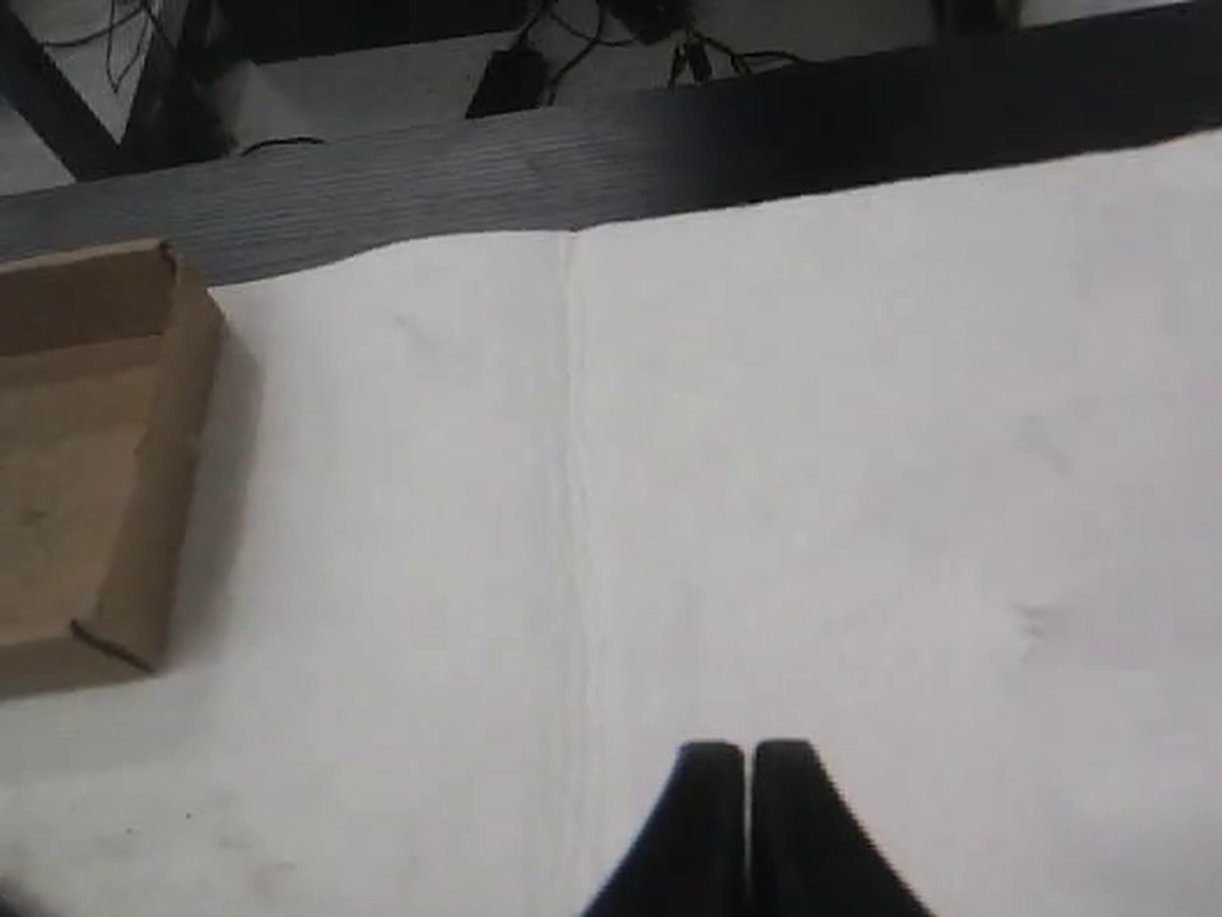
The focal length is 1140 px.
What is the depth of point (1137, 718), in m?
0.313
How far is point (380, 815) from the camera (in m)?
0.334
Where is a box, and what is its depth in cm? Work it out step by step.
Pixel: (94, 466)
Edge pixels: (112, 245), (112, 683)
Size in pixels = 683 - 245 = 438 px
Actual size ≈ 15.8 cm
Distance = focal length · actual size / size in pixels = 1140 · 15.8 / 438 = 41.1 cm
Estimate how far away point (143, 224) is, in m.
0.479
